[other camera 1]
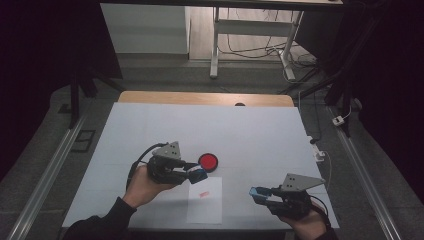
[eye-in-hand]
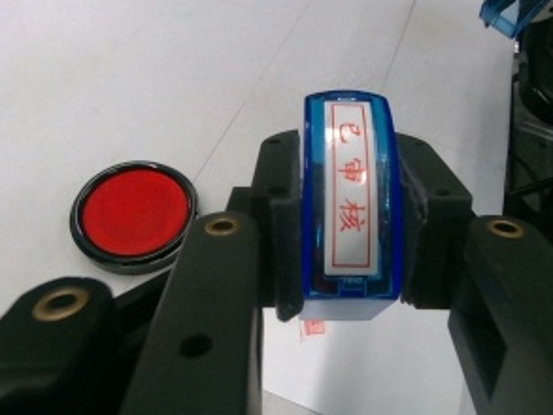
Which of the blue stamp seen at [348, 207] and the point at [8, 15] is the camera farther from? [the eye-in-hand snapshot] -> the point at [8, 15]
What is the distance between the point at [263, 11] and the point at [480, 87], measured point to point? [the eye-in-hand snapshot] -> about 0.202 meters
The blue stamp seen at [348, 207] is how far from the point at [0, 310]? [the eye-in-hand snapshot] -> about 0.203 meters
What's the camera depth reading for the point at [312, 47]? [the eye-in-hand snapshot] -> about 0.346 meters
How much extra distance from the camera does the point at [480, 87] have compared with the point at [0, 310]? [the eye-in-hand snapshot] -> about 0.121 meters
